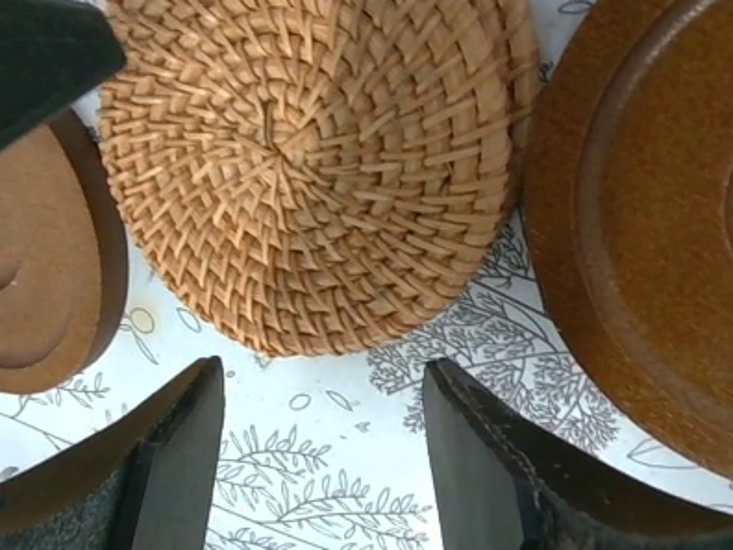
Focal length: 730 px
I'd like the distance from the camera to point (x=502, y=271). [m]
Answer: 0.16
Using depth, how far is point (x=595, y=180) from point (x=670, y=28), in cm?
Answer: 3
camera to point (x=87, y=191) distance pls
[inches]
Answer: 7
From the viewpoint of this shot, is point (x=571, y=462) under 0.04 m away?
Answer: Nope.
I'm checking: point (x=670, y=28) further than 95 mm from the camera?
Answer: Yep.
